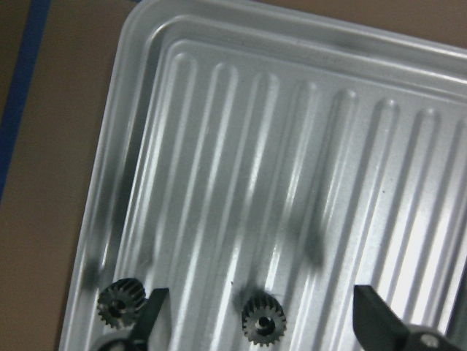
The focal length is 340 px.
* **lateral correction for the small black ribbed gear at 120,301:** Left
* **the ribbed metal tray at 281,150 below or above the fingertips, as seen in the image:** Above
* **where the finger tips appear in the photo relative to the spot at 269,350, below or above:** Above
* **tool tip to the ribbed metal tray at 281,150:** 7 centimeters
